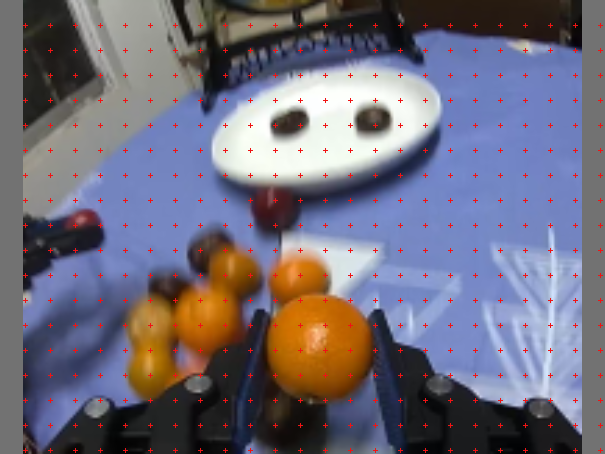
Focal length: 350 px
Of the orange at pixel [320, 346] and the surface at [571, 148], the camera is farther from the surface at [571, 148].
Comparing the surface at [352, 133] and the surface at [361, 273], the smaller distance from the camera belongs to the surface at [361, 273].
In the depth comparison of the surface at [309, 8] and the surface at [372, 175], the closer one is the surface at [372, 175].
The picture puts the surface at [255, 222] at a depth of 31 centimetres.
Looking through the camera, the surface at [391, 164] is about 29 centimetres away.
